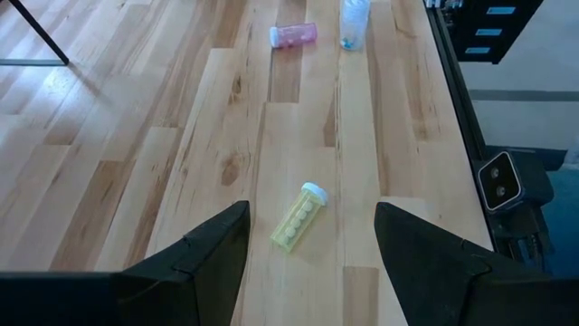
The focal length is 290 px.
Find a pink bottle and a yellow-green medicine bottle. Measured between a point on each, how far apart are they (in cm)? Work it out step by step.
Pink bottle: at (292, 35), depth ≈ 40.2 cm
Yellow-green medicine bottle: at (312, 198), depth ≈ 29.0 cm
Difference in the image plane ≈ 21.2 cm
Depth difference = 40.2 - 29.0 = 11.2 cm
Straight-line distance = √(difference in the image plane² + depth difference²) = √(21.2² + 11.2²) = 24.0 cm
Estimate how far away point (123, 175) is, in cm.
31.6
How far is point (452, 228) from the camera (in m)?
0.269
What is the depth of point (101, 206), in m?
0.298
